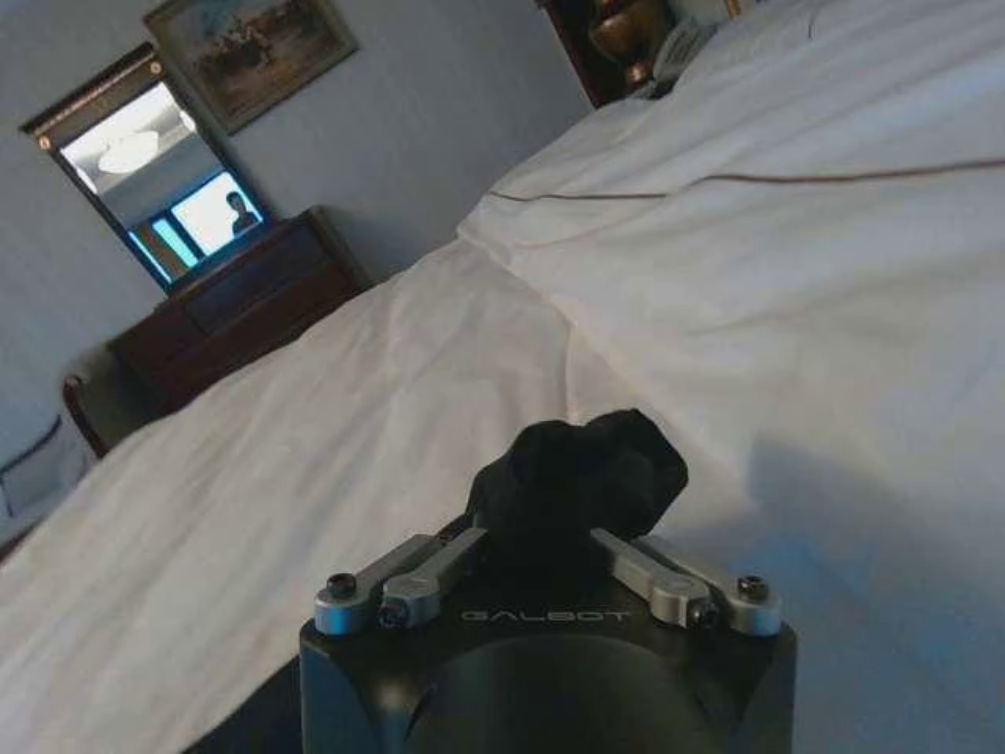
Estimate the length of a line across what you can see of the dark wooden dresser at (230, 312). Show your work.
True size ~ 116.5 cm
Edge pixels: (133, 371), (343, 245)
Size in the image = sqrt((343 - 133)**2 + (371 - 245)**2) = 245 px
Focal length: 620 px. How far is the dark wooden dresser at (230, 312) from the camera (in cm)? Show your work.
Distance = focal length * true size / size in the image = 620 * 116.5 / 245 = 294.8 cm
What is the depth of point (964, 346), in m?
0.211
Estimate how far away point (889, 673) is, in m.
0.210
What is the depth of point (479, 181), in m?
3.400
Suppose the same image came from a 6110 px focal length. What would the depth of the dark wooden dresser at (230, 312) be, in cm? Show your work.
Distance = focal length * true size / size in the image = 6110 * 116.5 / 245 = 2905.4 cm
